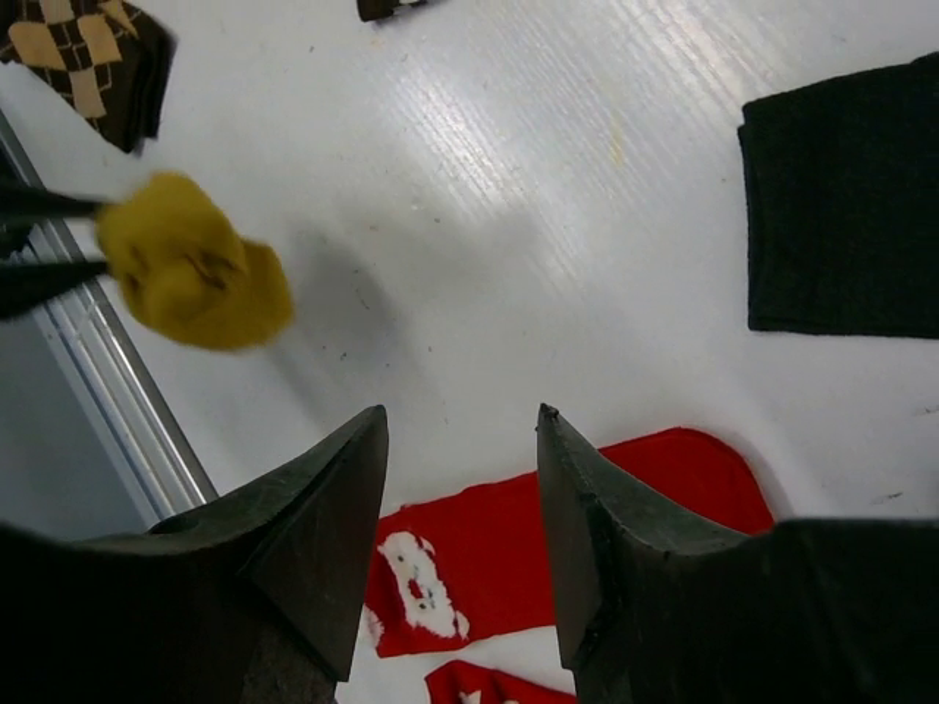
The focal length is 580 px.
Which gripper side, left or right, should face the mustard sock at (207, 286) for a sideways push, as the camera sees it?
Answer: left
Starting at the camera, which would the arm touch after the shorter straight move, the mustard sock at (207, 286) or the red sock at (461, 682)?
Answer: the mustard sock
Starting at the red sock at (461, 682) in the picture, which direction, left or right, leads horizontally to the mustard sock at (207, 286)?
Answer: left
